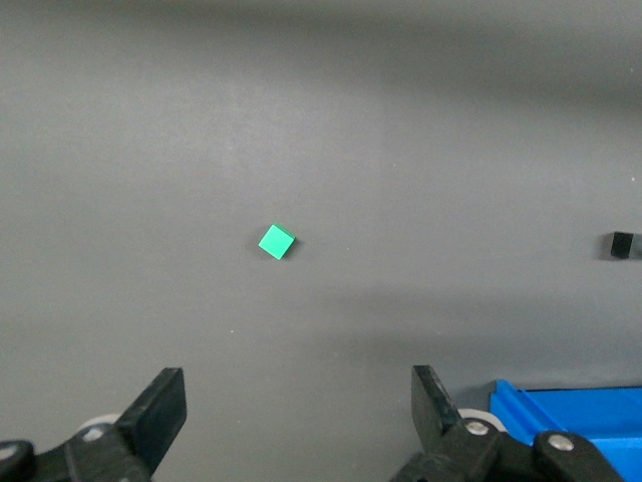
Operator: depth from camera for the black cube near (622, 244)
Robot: 56.8 cm
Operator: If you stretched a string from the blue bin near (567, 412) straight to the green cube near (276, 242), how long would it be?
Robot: 46.8 cm
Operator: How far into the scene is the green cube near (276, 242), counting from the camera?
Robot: 55.1 cm
